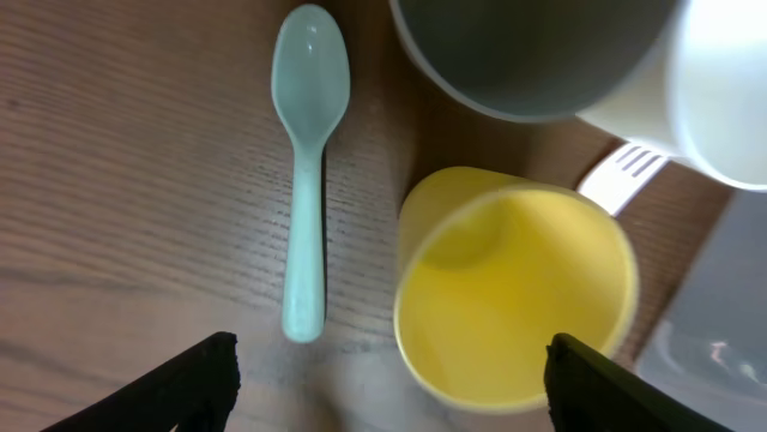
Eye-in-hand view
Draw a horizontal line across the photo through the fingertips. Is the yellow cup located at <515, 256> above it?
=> Yes.
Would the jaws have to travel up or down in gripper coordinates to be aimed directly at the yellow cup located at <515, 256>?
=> Down.
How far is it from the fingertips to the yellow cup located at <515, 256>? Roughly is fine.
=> About 4 in.
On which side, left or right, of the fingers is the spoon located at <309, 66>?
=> Left.
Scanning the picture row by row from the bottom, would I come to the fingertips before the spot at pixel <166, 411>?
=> No.
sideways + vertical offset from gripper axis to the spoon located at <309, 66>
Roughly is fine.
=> Left 1 in / up 2 in.
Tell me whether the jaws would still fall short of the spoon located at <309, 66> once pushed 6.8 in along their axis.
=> No.
